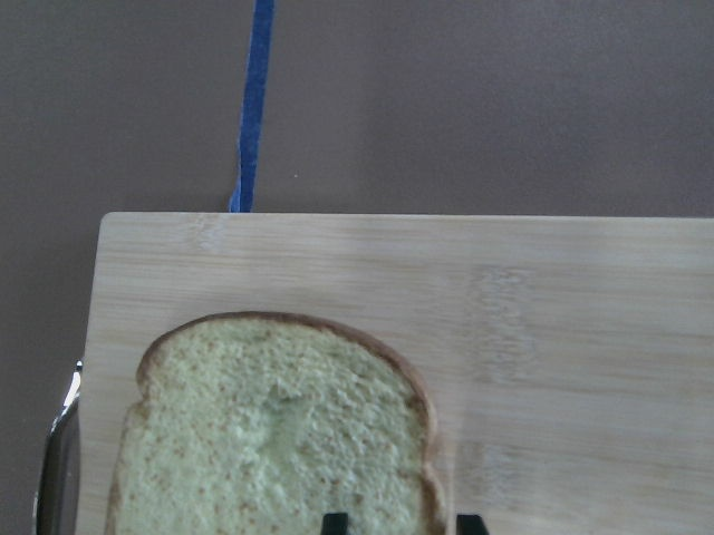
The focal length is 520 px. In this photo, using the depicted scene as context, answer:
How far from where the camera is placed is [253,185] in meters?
0.214

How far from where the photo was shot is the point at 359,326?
181 millimetres

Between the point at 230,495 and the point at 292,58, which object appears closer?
the point at 230,495

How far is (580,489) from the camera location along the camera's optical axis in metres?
0.157

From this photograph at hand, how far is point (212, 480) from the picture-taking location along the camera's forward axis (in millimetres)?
172

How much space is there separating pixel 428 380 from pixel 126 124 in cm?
17.7

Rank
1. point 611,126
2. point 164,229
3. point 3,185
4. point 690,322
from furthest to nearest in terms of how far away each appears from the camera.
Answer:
1. point 3,185
2. point 164,229
3. point 611,126
4. point 690,322

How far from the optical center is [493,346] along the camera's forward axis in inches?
6.65

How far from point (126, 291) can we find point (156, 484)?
2.98 inches

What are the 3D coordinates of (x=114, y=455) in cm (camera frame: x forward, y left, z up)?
(19.9, 9.4, -7.3)

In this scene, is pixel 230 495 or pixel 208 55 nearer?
pixel 230 495

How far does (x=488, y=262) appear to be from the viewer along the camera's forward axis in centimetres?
17.3

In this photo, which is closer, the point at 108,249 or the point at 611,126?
the point at 611,126

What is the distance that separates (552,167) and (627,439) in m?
0.093

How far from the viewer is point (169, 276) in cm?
20.4

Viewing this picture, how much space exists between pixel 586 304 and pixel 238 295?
122 mm

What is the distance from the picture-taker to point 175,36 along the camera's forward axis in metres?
0.234

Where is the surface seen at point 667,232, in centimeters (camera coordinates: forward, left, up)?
(16.1, -9.7, 1.0)

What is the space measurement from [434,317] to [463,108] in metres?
0.080

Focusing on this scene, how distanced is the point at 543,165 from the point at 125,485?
18.6cm

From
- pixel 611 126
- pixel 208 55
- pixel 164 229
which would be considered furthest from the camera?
pixel 208 55

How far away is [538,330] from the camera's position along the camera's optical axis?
0.545 ft

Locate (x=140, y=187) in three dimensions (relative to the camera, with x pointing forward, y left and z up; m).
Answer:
(0.229, 0.097, 0.035)
